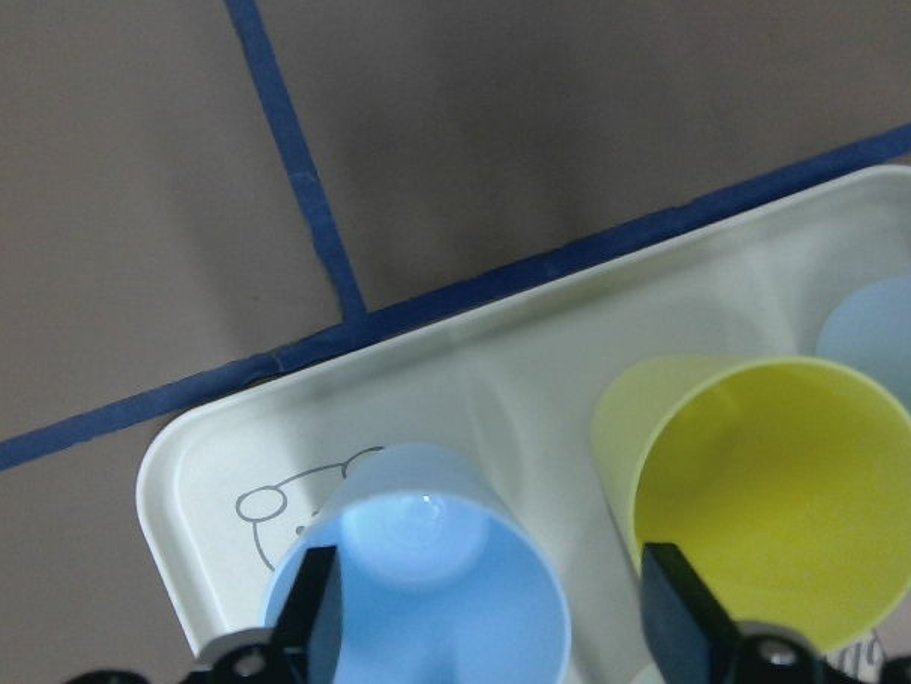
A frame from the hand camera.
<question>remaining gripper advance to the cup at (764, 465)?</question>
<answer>6.6 centimetres</answer>
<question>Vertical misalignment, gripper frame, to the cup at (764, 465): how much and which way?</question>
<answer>0.5 centimetres up</answer>
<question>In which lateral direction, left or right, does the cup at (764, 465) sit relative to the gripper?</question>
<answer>Right</answer>
